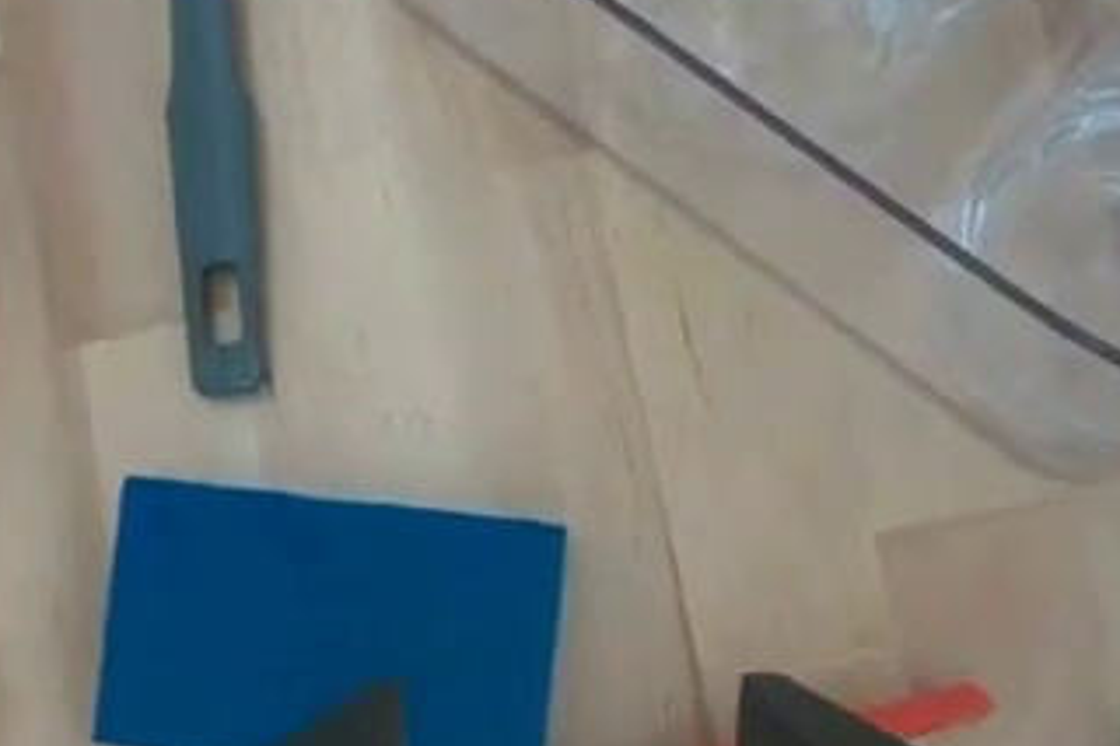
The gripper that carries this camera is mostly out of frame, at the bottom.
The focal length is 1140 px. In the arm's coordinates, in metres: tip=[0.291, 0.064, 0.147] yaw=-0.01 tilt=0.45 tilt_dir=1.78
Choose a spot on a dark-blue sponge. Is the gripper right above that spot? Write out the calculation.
Dark-blue sponge: pixel (292, 597)
Spot straight below the gripper: (589, 661)
Gap right in the picture ≈ -0.068 m
Gap up in the picture ≈ 0.015 m
Picture right, in the arm's axes = (cos(yaw), sin(yaw)) = (cos(-0.01), sin(-0.01)) = (1.000, -0.010)
Picture up, in the arm's axes = (-sin(yaw), cos(yaw)) = (0.010, 1.000)
Move = gap right * picture right + gap up * picture up = -0.068 * (1.000, -0.010) + 0.015 * (0.010, 1.000) = (-0.068, 0.016) m
Target = tip + move = (0.291, 0.064) + (-0.068, 0.016) = (0.223, 0.080) m
Distance to move = sqrt((-0.068)^2 + 0.016^2) = 0.070 m
Lined up (within 0.02 m)? 0.070 >= 0.02, so no
